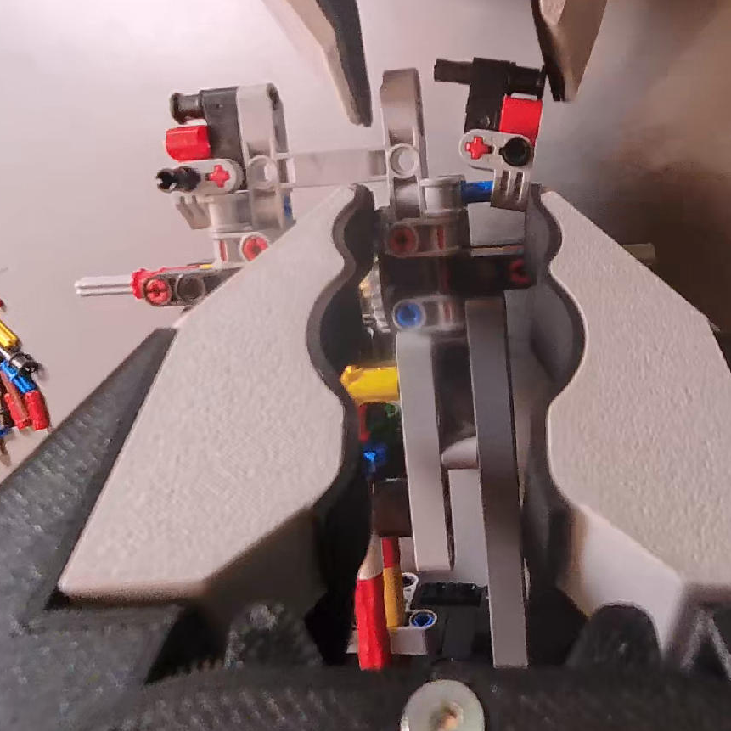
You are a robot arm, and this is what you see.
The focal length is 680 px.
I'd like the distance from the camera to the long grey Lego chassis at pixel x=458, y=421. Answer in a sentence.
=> The long grey Lego chassis at pixel x=458, y=421 appears at a camera distance of 154 mm.
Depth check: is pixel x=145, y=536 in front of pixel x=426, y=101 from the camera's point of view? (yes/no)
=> yes
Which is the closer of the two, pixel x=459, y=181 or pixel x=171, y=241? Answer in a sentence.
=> Of pixel x=459, y=181 and pixel x=171, y=241, nearest the camera position is pixel x=459, y=181.
